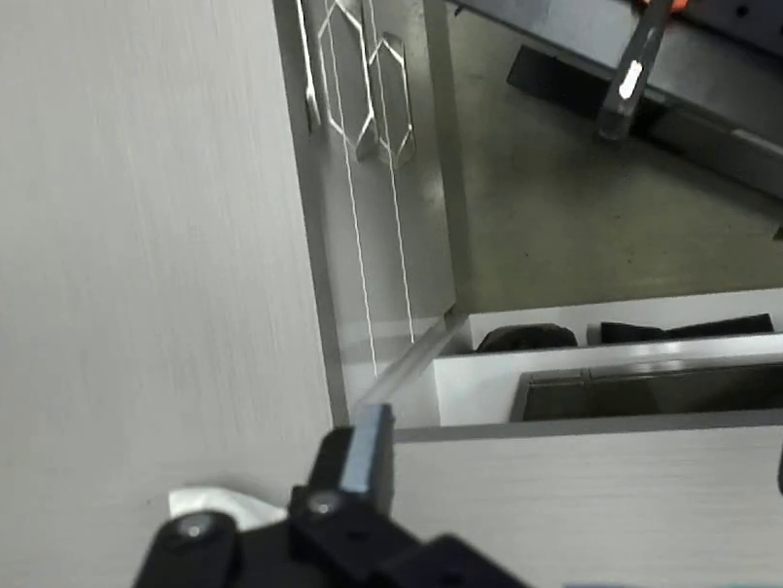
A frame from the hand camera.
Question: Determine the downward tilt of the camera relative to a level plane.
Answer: 73 degrees.

